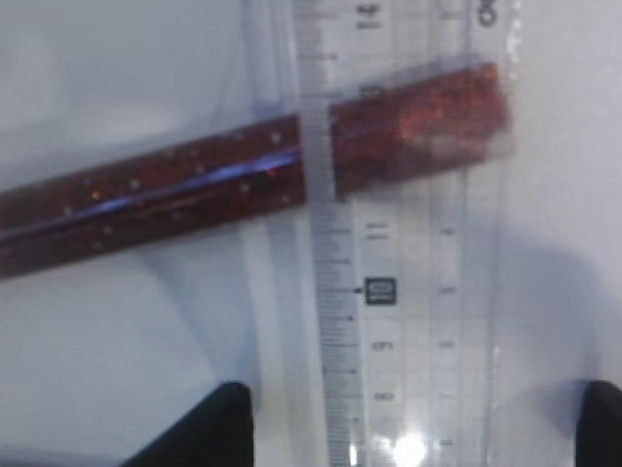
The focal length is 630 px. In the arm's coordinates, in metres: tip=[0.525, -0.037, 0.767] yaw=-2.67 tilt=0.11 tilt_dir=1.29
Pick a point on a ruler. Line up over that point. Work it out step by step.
Ruler: pixel (405, 255)
Spot straight below the gripper: (416, 426)
Error right in the picture: about -0.002 m
Error up in the picture: about 0.037 m
Picture right, in the arm's axes = (cos(yaw), sin(yaw)) = (cos(-2.67), sin(-2.67)) = (-0.891, -0.454)
Picture up, in the arm's axes = (-sin(yaw), cos(yaw)) = (0.454, -0.891)
Move = error right * picture right + error up * picture up = -0.002 * (-0.891, -0.454) + 0.037 * (0.454, -0.891) = (0.019, -0.032) m
Target = tip + move = (0.525, -0.037) + (0.019, -0.032) = (0.544, -0.069) m
Distance to move = sqrt(0.019^2 + (-0.032)^2) = 0.037 m
Already lined up (within 0.02 m)? 0.037 >= 0.02, so no
